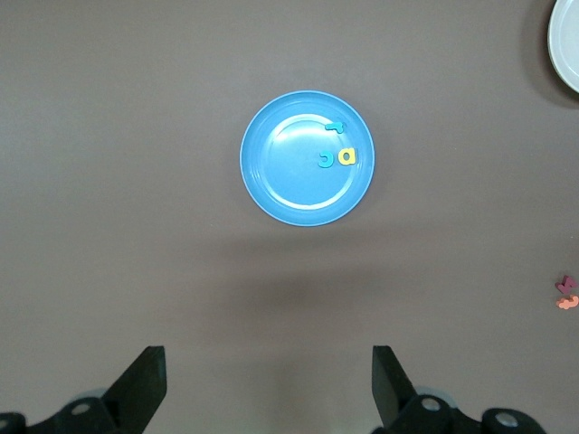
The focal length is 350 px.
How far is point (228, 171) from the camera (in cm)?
54.7
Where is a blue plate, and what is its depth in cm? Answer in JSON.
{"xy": [306, 155], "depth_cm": 53.4}
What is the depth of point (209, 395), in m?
0.622
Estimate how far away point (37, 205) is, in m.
0.570
